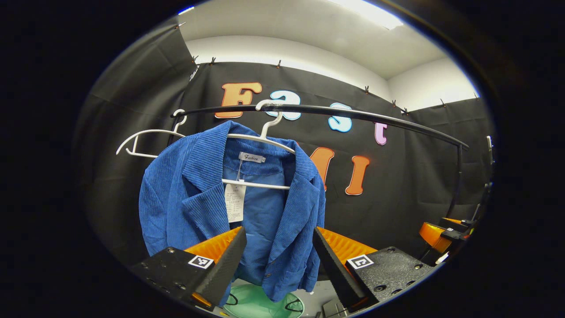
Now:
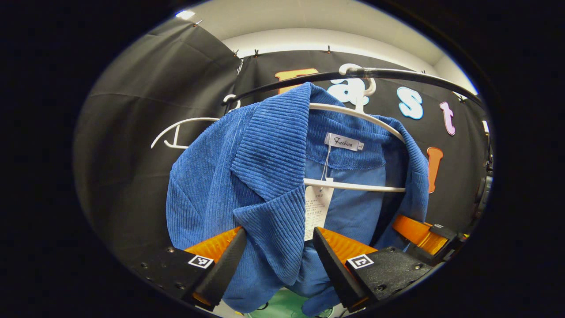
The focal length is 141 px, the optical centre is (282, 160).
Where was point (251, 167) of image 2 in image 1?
[194, 173]
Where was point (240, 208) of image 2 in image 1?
[188, 198]
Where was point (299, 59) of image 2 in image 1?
[248, 72]
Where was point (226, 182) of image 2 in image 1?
[179, 181]
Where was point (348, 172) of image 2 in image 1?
[255, 176]
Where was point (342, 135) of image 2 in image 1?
[250, 153]
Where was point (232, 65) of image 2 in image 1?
[187, 71]
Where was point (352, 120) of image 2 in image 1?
[259, 143]
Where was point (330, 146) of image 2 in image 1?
[241, 160]
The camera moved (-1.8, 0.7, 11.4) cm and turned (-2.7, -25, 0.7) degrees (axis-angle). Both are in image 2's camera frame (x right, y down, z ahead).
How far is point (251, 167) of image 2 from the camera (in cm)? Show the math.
In image 1: (194, 173)
Lens distortion: too large to triangulate
Depth by eye ≈ 12.1 cm
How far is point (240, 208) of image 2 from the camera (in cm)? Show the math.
In image 1: (188, 198)
Lens distortion: too large to triangulate
Depth by eye ≈ 12.5 cm
